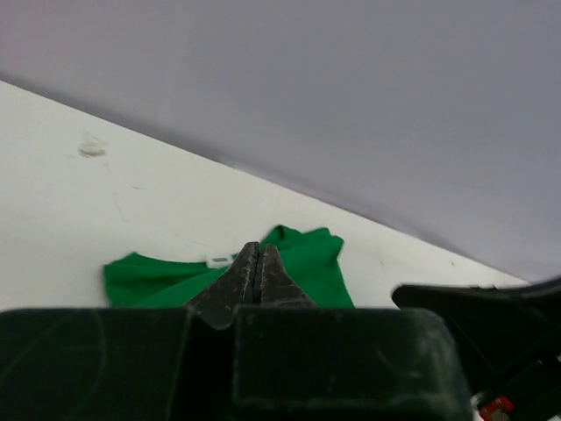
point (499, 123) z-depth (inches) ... 14.2
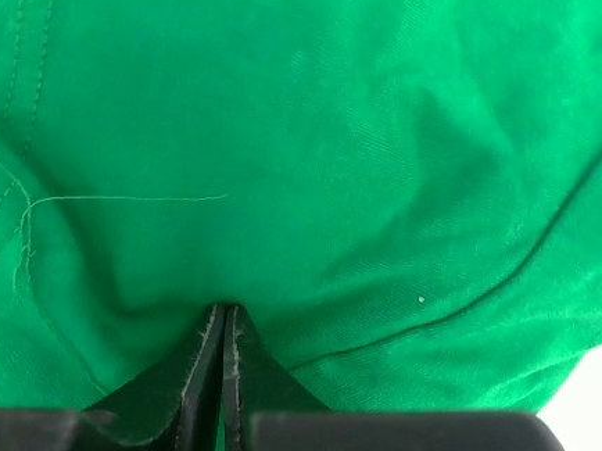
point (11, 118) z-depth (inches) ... 4.9
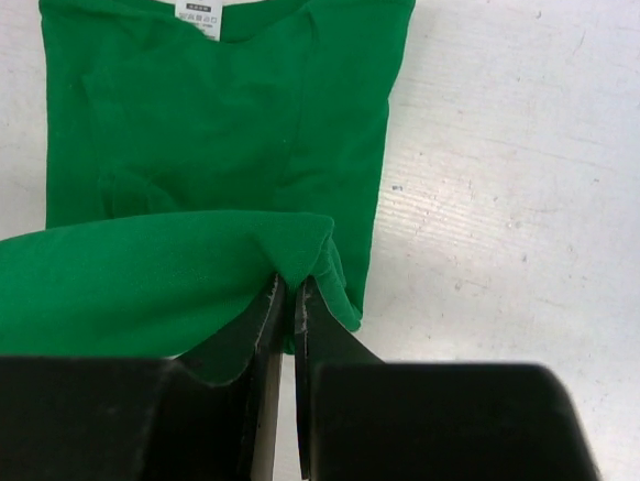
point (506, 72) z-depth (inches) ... 11.2
